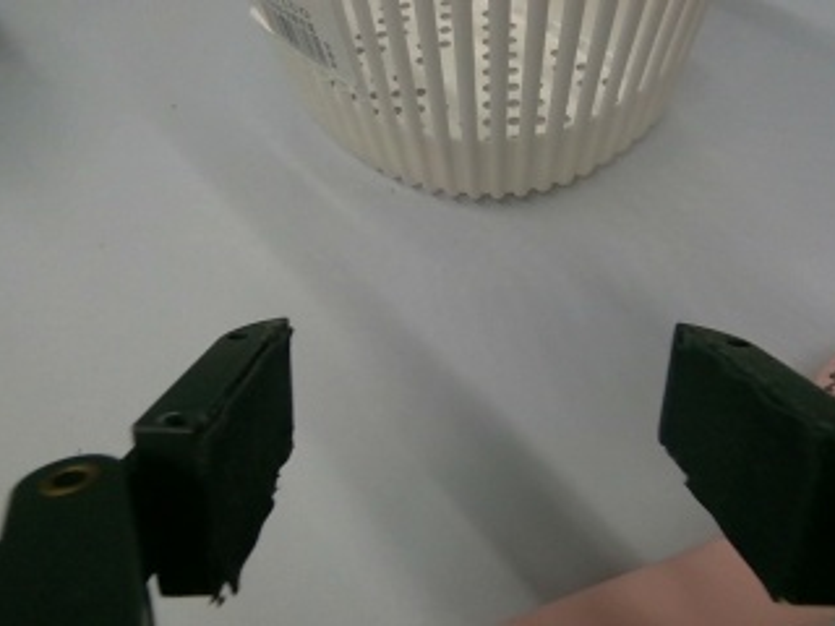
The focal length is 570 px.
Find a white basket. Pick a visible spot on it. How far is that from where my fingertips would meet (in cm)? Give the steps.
Where the fingertips would meet: pixel (466, 345), depth ≈ 11.2 cm
White basket: pixel (481, 113), depth ≈ 15.0 cm
Ahead = object depth - fingertip depth = 15.0 - 11.2 = 3.8 cm
Right of the fingertips ≈ 0.7 cm
Down from the fingertips ≈ -5.9 cm
Straight-line distance = √(ahead² + right² + down²) = √(3.8² + 0.7² + (-5.9)²) = 7.1 cm
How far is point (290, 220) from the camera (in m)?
0.193
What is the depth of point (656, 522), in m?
0.138
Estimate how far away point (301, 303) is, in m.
0.178
